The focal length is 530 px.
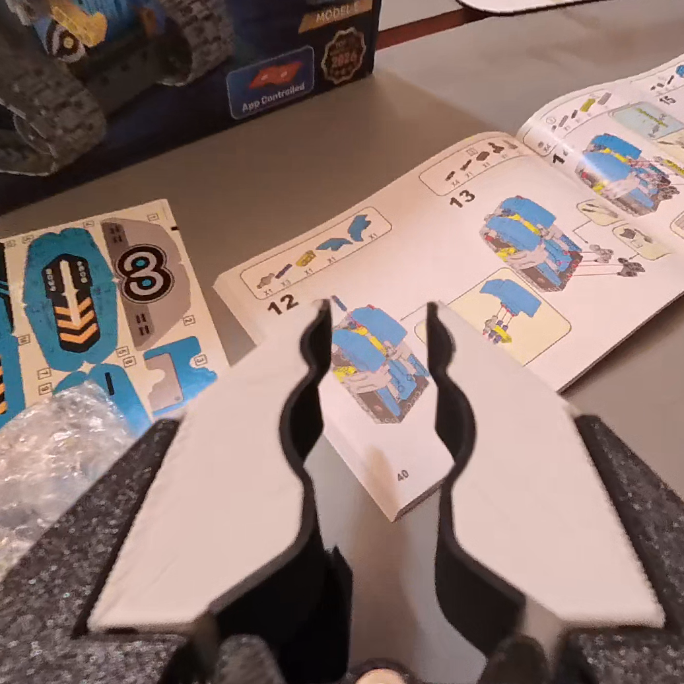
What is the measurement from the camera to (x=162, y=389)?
20.6 centimetres

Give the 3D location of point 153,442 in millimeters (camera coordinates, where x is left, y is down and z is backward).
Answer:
(31, 17, -91)

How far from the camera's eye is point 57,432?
0.166 m

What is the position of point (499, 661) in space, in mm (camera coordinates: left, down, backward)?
(-18, 35, -56)

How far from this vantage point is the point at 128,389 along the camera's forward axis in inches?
8.11

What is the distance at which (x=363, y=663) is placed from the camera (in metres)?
0.149

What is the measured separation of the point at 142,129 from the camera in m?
0.269

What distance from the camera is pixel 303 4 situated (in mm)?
270

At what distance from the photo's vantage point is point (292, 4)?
0.876 ft

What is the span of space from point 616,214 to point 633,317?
0.221 feet

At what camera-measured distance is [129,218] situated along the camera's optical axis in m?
0.259

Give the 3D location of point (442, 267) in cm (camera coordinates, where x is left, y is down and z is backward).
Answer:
(-4.5, -3.2, -22.9)

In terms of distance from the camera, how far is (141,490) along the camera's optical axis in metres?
0.081
